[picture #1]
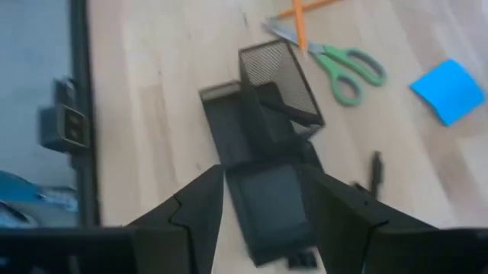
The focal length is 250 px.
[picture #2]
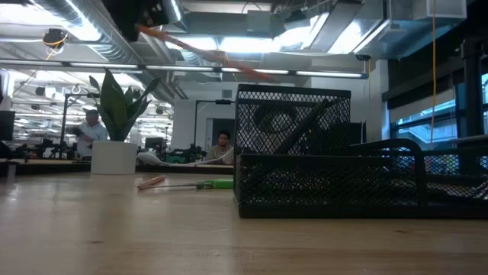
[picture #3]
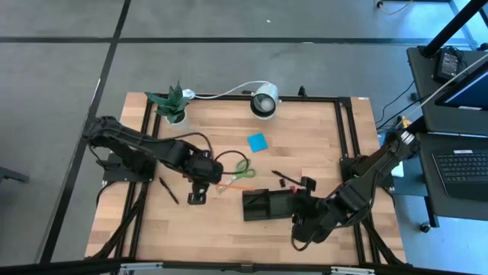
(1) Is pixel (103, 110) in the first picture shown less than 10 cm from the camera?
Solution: nope
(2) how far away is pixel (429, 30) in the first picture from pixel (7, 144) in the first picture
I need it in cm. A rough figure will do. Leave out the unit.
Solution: 160
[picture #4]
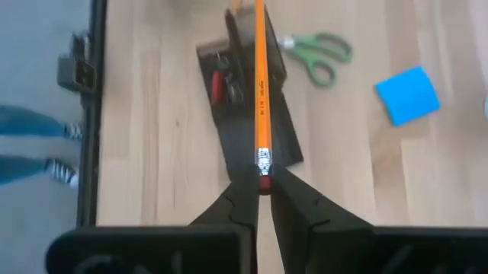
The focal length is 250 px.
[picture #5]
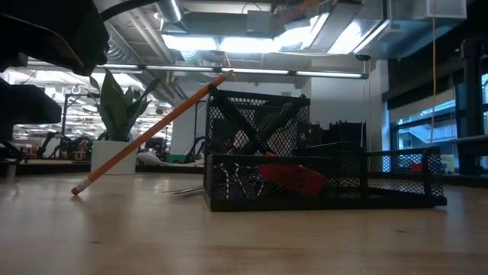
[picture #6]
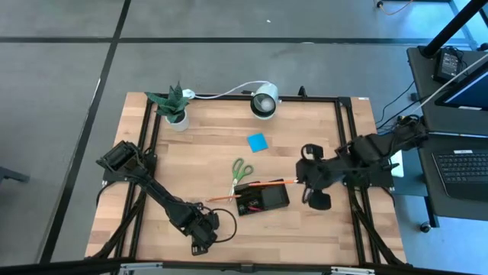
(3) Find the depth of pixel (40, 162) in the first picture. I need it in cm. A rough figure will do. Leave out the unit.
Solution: 112
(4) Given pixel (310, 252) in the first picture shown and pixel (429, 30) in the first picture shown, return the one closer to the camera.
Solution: pixel (310, 252) in the first picture shown
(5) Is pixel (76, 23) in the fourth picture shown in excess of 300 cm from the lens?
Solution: nope
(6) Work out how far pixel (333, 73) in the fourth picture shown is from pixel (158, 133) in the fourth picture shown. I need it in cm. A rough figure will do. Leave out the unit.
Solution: 30
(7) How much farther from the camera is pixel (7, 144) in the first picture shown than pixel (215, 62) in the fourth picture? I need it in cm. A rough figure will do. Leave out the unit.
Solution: 77
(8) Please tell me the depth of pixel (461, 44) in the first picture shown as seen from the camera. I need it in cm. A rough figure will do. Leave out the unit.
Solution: 38
